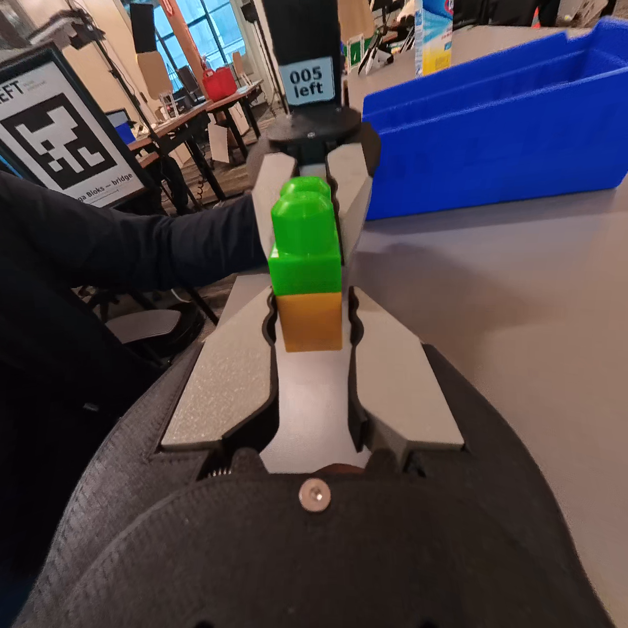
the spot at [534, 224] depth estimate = 263 mm
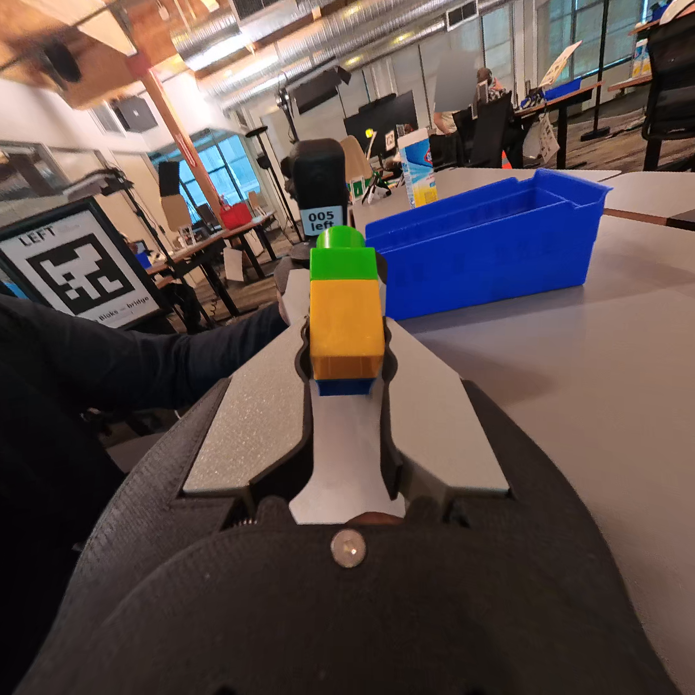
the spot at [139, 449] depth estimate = 575 mm
